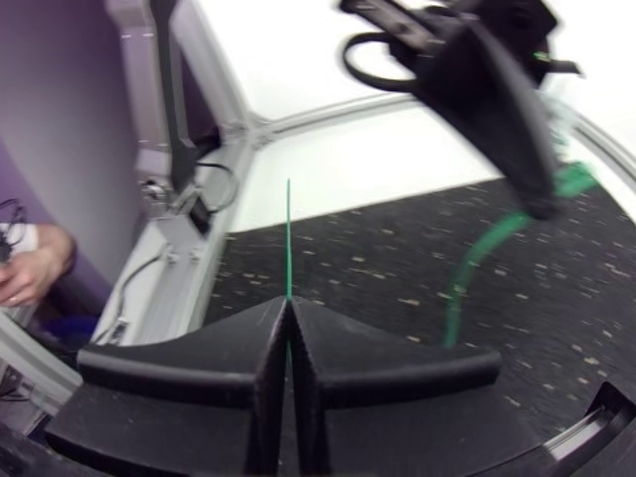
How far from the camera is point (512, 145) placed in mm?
87

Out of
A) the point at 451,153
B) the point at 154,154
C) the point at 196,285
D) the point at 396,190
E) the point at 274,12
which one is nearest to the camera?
the point at 154,154

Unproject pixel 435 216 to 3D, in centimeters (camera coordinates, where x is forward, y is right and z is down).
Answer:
(35.5, 14.6, -2.6)

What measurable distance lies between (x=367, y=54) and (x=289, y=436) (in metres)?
0.716

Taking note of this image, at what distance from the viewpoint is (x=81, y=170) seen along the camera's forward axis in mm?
975

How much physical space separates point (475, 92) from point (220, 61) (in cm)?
63.0

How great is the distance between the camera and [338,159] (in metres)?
0.551

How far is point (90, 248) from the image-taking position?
1.062m

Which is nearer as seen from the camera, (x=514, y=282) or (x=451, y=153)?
(x=514, y=282)

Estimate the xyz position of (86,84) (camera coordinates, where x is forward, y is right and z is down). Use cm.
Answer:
(89.9, -100.2, -67.3)

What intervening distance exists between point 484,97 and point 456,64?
0.060ft

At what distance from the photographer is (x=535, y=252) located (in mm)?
269

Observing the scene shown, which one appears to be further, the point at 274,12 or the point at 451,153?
the point at 274,12

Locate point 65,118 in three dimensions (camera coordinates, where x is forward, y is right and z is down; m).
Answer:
(0.848, -1.041, -0.492)

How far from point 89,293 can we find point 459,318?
1453 mm

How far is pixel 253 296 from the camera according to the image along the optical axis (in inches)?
13.59

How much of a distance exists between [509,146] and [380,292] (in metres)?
0.230

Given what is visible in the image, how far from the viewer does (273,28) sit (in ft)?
1.813

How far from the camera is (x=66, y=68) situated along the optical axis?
77.3 centimetres

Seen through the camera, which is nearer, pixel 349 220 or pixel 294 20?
pixel 349 220

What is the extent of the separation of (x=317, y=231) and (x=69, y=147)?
1201 millimetres

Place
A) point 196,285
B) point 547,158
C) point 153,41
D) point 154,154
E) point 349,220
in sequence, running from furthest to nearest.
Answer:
point 349,220
point 196,285
point 154,154
point 153,41
point 547,158

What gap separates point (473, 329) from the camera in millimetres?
240
